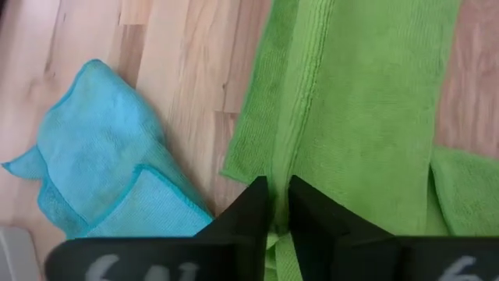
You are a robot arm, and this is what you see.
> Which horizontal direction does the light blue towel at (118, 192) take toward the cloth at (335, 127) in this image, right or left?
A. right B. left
A
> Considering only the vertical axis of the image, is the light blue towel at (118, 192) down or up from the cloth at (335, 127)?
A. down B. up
A
